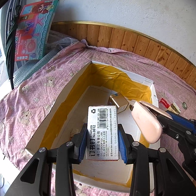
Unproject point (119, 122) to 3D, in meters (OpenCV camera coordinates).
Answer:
(0.068, 0.079, 0.286)

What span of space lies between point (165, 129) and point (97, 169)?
201 millimetres

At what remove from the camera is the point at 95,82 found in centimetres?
35.3

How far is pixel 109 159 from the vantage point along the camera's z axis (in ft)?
0.28

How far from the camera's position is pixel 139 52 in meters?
0.57

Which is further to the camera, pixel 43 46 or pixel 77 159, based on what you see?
pixel 43 46

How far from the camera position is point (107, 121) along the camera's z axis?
0.11 meters

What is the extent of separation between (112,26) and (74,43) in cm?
28.3

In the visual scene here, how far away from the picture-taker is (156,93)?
0.41 m

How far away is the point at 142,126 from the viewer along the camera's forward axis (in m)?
0.09

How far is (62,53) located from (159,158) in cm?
62.8

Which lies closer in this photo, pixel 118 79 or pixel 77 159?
pixel 77 159

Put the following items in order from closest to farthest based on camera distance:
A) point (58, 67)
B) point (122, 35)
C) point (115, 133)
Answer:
point (115, 133)
point (58, 67)
point (122, 35)

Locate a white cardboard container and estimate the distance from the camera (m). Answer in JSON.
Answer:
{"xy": [66, 93], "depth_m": 0.214}

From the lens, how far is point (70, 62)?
1.605ft

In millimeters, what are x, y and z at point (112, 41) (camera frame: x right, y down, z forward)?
(102, -417, 582)

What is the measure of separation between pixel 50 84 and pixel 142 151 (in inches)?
15.48

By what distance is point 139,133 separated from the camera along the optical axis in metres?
0.26

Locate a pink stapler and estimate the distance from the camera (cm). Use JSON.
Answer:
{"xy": [146, 120], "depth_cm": 8.8}
